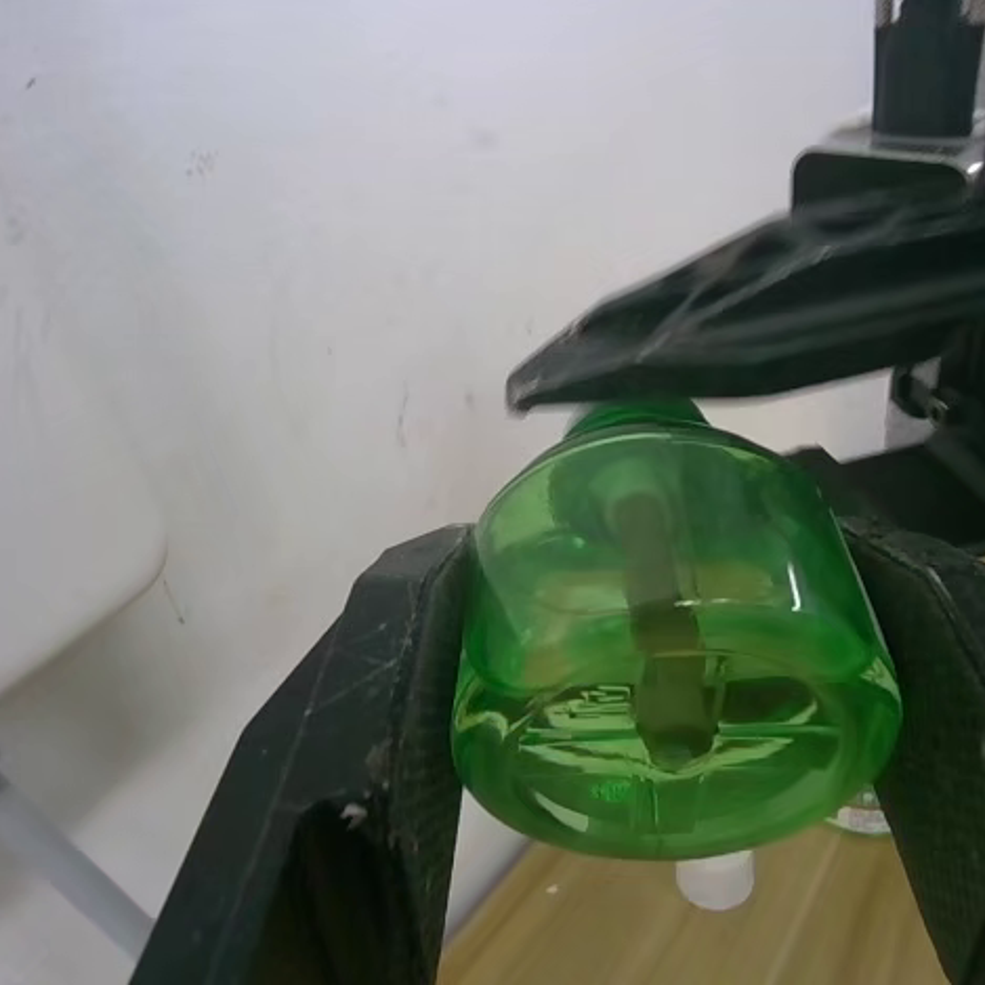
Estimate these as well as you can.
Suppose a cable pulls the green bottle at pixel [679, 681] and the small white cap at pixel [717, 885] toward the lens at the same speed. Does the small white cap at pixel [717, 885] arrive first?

No

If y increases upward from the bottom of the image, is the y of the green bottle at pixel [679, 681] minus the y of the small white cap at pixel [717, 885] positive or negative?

Positive

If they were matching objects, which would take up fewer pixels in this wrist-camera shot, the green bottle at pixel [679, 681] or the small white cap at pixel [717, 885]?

The small white cap

